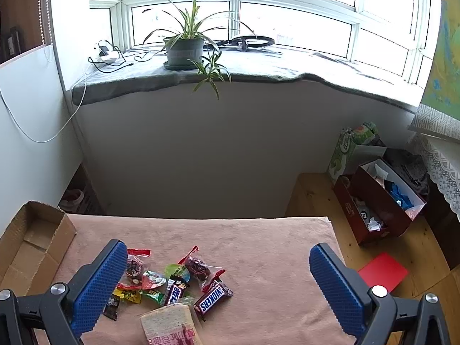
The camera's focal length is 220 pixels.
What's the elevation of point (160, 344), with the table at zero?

Roughly 39 mm

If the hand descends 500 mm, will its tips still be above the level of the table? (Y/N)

N

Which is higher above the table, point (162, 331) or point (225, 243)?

Point (162, 331)

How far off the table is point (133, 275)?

Roughly 24 mm

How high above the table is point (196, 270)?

Roughly 27 mm

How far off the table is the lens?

Roughly 381 mm

